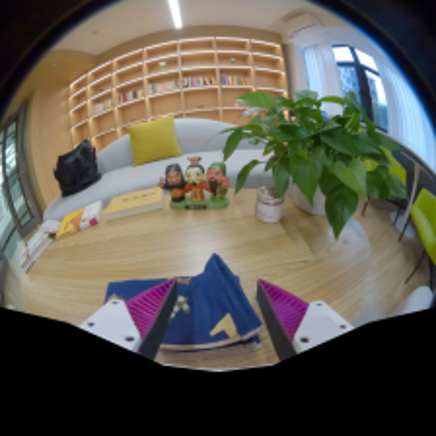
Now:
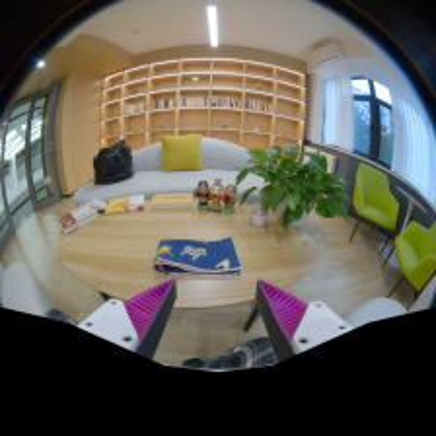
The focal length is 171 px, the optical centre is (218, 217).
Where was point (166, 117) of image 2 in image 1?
[136, 109]
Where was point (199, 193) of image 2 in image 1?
[169, 184]
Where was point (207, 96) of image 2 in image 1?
[177, 79]
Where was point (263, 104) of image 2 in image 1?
[240, 78]
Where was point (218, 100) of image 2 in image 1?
[191, 81]
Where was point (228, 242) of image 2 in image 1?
[228, 270]
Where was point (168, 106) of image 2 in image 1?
[137, 96]
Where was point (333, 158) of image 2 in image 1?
hidden
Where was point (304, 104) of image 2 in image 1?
[285, 74]
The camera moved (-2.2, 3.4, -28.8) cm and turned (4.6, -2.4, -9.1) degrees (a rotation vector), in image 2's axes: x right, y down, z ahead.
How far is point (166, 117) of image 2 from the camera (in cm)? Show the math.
Same point in image 1: (136, 109)
Lens distortion: too large to triangulate
Depth ~ 266.0 cm
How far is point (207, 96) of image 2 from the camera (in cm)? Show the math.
Same point in image 1: (177, 79)
Lens distortion: too large to triangulate
Depth ~ 249.7 cm
